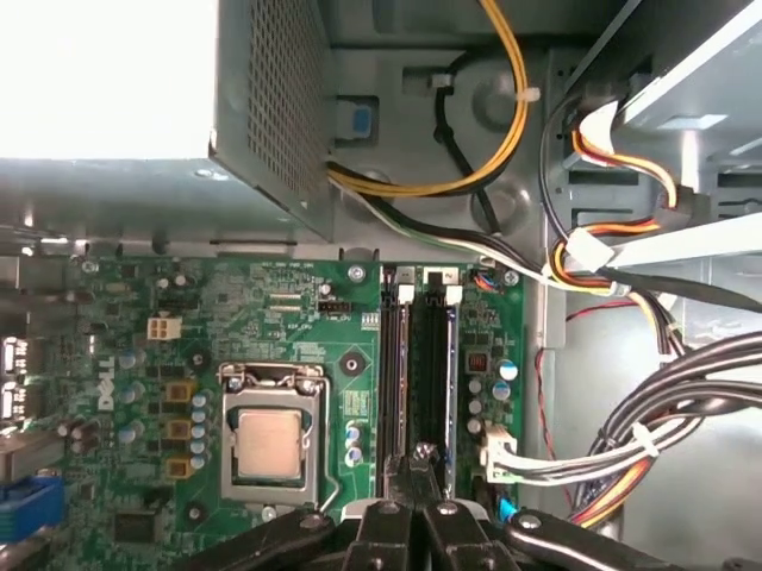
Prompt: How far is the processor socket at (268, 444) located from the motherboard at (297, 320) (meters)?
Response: Straight line: 0.059 m.

